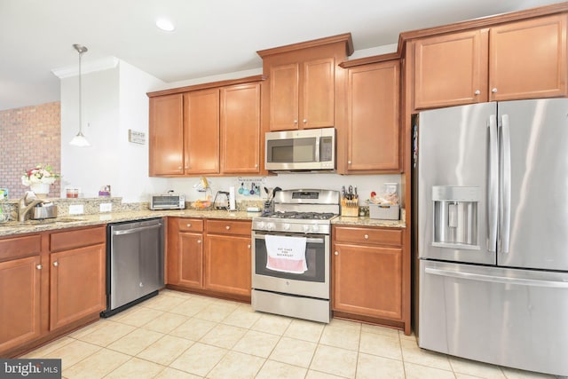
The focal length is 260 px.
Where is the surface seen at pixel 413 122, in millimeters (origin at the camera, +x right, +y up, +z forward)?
(1076, 555, 2201)

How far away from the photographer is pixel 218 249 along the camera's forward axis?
282cm

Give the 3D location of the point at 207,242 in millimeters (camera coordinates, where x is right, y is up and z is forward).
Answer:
(-833, -578, 2867)

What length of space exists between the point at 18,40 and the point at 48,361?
3077 mm

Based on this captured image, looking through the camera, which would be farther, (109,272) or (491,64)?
(109,272)

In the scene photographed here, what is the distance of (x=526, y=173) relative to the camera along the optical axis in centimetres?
172

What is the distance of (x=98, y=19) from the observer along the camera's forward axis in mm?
2395

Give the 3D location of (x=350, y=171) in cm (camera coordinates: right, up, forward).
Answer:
(66, 18, 264)

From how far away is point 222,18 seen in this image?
7.73ft

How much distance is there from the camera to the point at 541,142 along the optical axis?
1.69 metres

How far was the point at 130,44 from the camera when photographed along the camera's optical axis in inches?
111

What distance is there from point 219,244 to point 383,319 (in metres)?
1.73

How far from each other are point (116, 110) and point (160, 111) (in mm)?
507

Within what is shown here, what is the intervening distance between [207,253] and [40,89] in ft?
13.0

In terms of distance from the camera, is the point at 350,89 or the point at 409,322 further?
the point at 350,89

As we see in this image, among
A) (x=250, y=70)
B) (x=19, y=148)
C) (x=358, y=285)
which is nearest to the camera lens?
(x=358, y=285)

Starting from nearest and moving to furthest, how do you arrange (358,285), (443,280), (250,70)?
(443,280) < (358,285) < (250,70)

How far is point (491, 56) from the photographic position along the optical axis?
1.95m

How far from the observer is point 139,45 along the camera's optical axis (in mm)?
2840

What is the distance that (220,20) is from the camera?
94.3 inches

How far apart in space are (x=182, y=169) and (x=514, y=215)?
333cm

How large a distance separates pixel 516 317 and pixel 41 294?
3343 mm

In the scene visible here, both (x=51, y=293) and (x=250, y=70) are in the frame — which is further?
(x=250, y=70)
